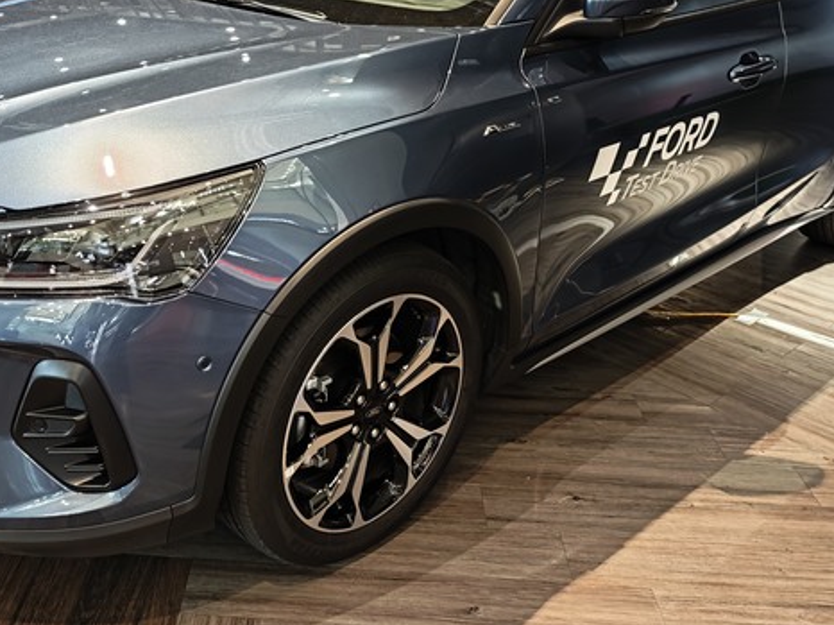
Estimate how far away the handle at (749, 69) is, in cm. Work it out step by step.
Edges: (734, 83), (770, 55)
Real size: about 11.3 cm
Apparent size = sqrt((770 - 734)^2 + (83 - 55)^2) = 46 px
Focal length: about 930 px
Depth = focal length * real size / apparent size = 930 * 11.3 / 46 = 228.5 cm
